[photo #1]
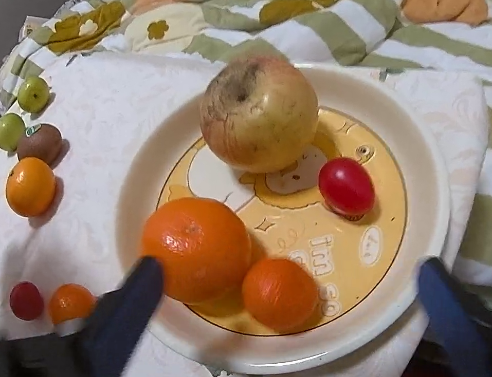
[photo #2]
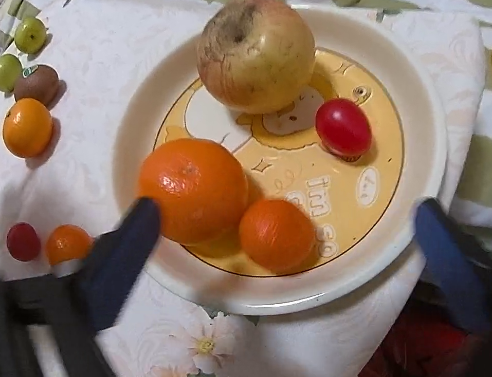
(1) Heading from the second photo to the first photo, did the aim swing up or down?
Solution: up
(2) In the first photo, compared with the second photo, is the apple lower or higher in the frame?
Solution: lower
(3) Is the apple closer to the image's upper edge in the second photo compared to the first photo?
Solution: yes
